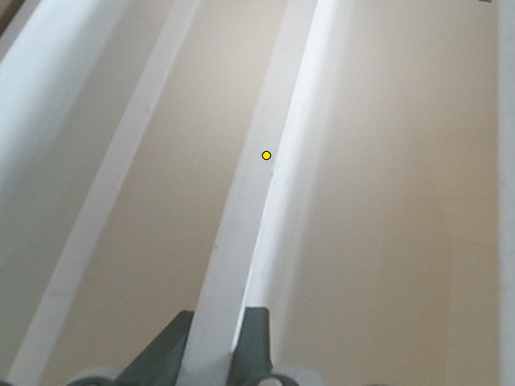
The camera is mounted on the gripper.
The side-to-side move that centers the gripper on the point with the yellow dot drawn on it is 14 mm to the right.
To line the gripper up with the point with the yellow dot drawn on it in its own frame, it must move 50 mm up.
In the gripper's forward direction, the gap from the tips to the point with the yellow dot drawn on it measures 13 mm.
